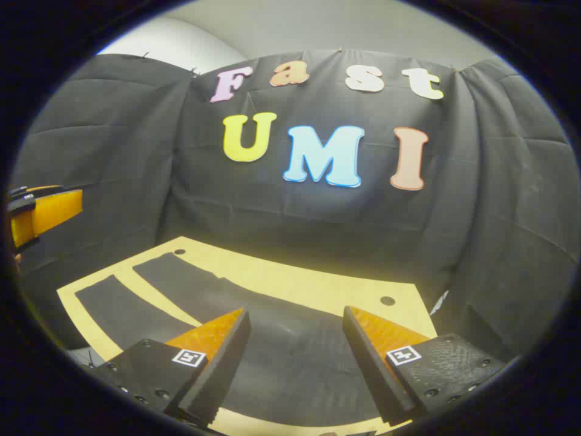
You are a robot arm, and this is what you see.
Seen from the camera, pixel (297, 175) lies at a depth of 88.1 cm.
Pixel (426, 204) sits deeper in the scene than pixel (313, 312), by 25.2 cm.
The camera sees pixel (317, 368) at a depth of 27.9 cm.
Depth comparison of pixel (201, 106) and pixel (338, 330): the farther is pixel (201, 106).
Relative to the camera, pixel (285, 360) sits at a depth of 30.2 cm.
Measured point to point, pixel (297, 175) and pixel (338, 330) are 73.1 cm apart.
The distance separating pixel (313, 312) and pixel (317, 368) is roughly 20.1 cm.
